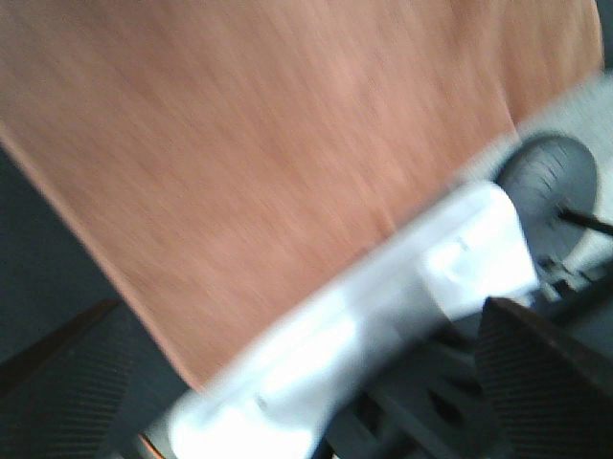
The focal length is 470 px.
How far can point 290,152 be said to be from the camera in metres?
0.25

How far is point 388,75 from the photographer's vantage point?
25.7cm

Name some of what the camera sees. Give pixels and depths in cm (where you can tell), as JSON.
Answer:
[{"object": "towel", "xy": [259, 143], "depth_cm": 24.0}, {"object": "blurred white bar", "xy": [383, 316]}]

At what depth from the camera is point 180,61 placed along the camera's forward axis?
21.4cm

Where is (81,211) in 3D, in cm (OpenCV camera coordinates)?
(-10.1, 0.1, 21.7)

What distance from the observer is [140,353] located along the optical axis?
0.818 feet

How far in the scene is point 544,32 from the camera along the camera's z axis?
11.25 inches

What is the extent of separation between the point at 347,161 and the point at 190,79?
0.09 metres

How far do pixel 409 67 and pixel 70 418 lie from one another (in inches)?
9.06

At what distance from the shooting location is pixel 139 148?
21.8 centimetres

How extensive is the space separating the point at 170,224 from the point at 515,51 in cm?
22.2

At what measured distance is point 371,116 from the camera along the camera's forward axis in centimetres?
25.9

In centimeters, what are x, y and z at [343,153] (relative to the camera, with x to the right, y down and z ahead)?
(2.1, -3.0, 25.9)

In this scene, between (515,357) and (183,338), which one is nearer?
(515,357)

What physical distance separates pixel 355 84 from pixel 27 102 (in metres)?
0.15

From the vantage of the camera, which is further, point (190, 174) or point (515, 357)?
point (190, 174)

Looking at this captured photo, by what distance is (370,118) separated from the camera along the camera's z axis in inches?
10.23
